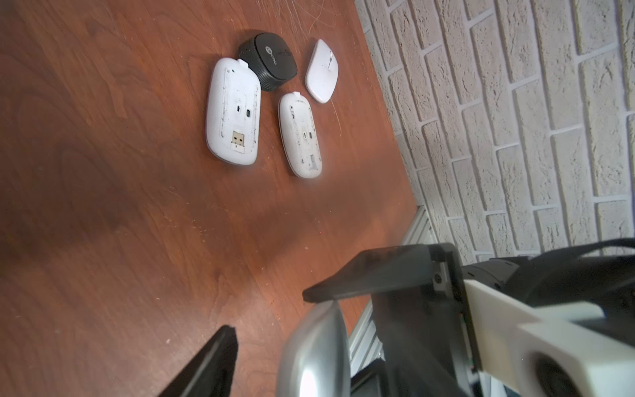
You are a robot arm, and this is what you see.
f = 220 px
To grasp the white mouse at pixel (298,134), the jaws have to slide left.
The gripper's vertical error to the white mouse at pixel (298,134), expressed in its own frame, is 0.031 metres up.
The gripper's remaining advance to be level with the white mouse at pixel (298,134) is 0.247 metres.
